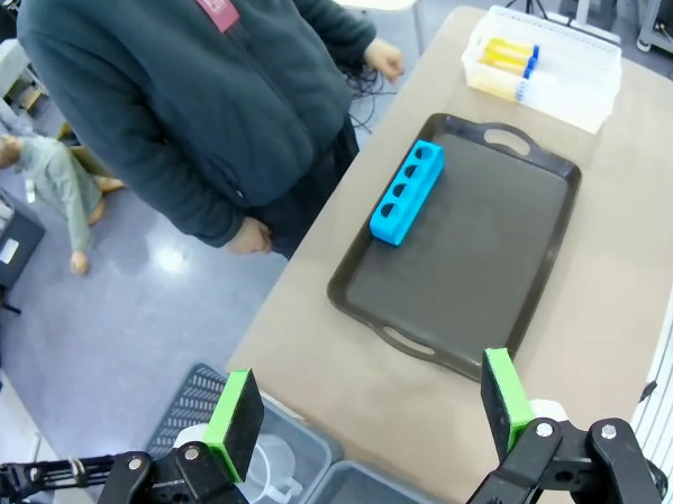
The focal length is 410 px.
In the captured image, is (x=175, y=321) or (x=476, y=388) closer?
(x=476, y=388)

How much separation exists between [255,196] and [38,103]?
11.176 ft

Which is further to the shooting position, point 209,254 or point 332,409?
point 209,254

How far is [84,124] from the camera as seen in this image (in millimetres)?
458

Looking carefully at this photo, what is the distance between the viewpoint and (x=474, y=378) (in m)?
0.509

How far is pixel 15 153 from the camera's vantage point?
5.029ft

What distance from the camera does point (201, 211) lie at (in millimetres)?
641

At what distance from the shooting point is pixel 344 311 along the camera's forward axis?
588 mm

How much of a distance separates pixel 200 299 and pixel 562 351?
1.572m

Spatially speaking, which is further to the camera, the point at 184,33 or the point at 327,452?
the point at 184,33

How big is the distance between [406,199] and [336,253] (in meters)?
0.144

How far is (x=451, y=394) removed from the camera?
0.533 metres

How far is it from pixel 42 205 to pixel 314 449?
2.841 meters

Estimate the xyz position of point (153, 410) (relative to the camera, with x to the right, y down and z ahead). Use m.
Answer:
(-0.823, 0.711, 1.613)

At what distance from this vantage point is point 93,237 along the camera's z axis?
6.916 feet

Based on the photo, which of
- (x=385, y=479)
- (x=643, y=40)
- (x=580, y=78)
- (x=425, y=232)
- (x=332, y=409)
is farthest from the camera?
(x=643, y=40)

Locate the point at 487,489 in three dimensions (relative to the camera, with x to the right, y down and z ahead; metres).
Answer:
(0.030, 0.046, 0.067)

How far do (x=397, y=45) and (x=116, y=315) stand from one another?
2.086 meters

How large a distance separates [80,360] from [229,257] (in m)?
1.020

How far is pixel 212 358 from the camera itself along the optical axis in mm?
1649

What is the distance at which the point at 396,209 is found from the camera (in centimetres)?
60.9

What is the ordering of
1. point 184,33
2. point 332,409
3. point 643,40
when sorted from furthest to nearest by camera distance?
point 643,40 > point 332,409 > point 184,33

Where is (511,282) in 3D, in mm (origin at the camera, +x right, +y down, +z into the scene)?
(261, 45, 568)
